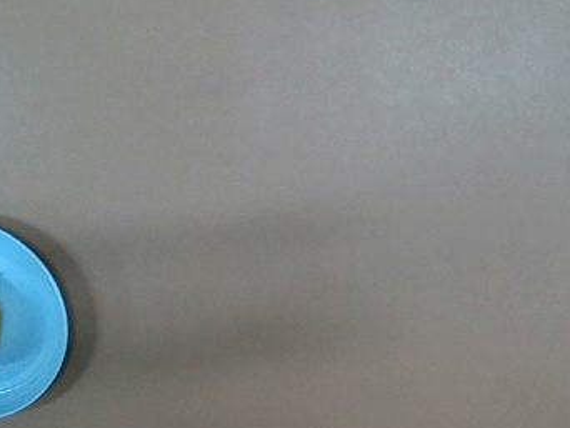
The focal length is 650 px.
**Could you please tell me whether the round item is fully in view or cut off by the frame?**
It is cut off by the left edge of the frame.

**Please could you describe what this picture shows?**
The picture shows a mostly empty, plain greyish-brown surface with part of a blue, round, plate-like dish at the left and soft shadows across the surface.

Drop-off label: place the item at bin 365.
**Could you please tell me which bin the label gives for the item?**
Bin 365.

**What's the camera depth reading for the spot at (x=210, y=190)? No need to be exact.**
609 mm.

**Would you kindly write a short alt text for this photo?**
A round blue dish partly visible at the left edge of a plain grey-brown surface.

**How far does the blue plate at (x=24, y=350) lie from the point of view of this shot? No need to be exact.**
636 mm.

